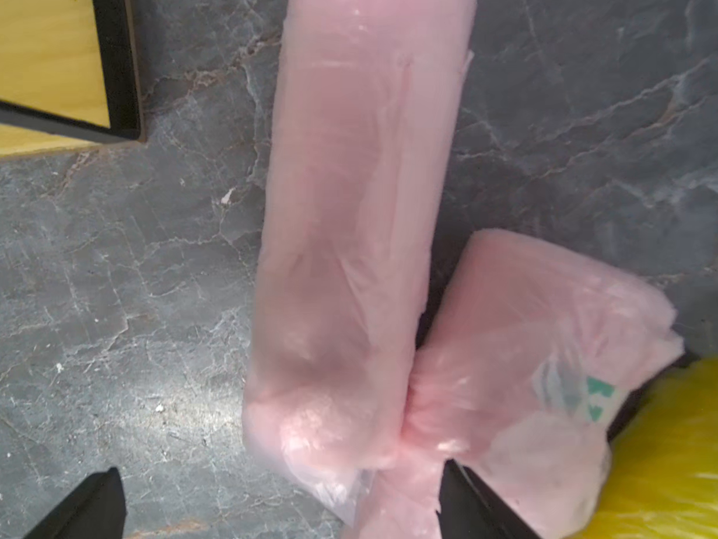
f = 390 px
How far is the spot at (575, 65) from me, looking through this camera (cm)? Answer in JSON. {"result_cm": 14.6}
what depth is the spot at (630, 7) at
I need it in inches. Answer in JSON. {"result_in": 5.7}
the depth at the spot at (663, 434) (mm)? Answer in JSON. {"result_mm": 136}
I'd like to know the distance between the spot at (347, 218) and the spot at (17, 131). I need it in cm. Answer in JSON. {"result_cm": 14.1}
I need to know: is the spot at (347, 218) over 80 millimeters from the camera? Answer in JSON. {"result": true}
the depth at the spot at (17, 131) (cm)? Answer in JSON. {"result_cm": 13.5}
